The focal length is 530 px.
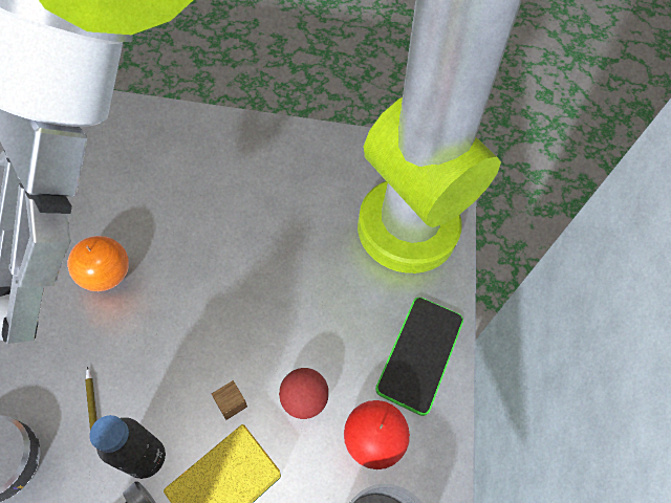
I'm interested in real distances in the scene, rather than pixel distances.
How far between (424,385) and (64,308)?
1.500ft

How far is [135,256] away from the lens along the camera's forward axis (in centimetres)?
71.3

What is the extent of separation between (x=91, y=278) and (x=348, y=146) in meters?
0.416

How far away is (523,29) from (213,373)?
234.7 cm

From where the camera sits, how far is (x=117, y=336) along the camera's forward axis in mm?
656

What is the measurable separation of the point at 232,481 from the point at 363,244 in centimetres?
34.0

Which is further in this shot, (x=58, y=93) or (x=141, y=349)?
(x=141, y=349)

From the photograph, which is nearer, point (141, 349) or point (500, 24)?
point (500, 24)

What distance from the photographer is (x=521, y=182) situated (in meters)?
1.979

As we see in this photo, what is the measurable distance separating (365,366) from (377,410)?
92 mm

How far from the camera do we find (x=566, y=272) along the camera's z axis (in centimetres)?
99.8

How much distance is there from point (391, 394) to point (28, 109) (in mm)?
482

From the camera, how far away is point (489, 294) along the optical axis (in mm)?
1737

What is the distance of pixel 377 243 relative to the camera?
27.73 inches

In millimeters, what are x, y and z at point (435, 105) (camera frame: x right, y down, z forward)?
(92, -134, 489)

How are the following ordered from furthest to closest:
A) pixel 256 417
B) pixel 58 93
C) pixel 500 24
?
pixel 256 417 → pixel 500 24 → pixel 58 93

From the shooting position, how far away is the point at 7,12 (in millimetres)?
274

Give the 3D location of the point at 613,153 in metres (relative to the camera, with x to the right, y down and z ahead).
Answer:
(1.083, -0.381, 2.078)

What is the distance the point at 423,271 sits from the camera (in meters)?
0.721

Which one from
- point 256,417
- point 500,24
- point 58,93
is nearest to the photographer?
point 58,93

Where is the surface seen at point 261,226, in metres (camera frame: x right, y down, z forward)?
(-0.104, -0.034, 0.748)

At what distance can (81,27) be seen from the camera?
277 mm
